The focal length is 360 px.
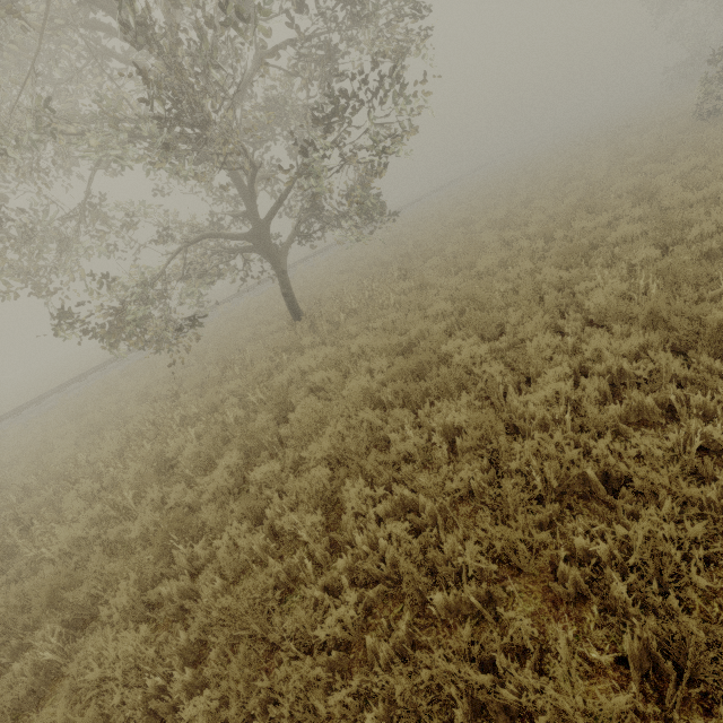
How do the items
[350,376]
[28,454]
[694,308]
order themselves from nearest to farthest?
[694,308], [350,376], [28,454]

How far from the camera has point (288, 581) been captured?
3916 mm

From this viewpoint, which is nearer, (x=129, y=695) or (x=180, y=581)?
(x=129, y=695)

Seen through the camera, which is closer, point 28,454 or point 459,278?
point 459,278

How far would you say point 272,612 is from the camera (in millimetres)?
3539

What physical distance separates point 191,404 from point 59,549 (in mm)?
3990

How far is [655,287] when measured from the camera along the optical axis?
18.8 feet

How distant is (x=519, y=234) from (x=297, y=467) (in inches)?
385

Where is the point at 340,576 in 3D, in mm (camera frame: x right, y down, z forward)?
(-222, 2287, 3842)

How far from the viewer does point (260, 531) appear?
4531mm

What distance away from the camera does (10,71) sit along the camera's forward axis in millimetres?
10320

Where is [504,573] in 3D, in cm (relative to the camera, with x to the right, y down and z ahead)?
(130, 193, 330)

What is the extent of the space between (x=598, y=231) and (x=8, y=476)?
17.2 meters

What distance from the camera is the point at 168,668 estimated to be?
3578 mm

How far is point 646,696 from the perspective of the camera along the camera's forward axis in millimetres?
2311

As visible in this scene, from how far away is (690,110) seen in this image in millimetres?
19203

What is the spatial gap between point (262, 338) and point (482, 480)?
1111cm

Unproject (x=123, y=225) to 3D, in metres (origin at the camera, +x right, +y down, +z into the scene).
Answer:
(-7.72, -4.42, 11.74)

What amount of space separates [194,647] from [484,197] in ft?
80.1

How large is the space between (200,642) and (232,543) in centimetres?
102

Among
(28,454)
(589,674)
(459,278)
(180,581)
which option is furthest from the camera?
(28,454)

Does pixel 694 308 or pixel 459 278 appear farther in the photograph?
pixel 459 278

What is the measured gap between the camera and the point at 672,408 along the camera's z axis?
412 cm
